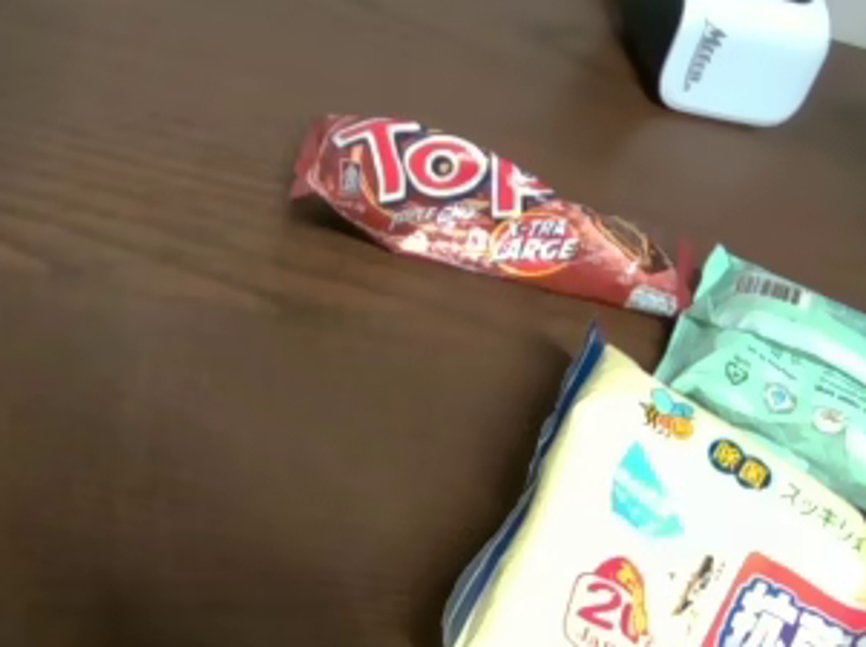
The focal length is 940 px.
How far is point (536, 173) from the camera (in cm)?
41.4
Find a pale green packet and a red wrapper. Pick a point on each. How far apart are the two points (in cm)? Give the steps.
Pale green packet: pixel (784, 358), depth ~ 32.7 cm
Red wrapper: pixel (438, 196), depth ~ 33.3 cm
Difference in the image plane ~ 13.4 cm
Depth difference = 33.3 - 32.7 = 0.6 cm
Straight-line distance = sqrt(difference in the image plane**2 + depth difference**2) = sqrt(13.4**2 + 0.6**2) = 13.4 cm
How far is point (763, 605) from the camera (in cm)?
24.2
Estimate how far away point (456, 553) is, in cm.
26.8
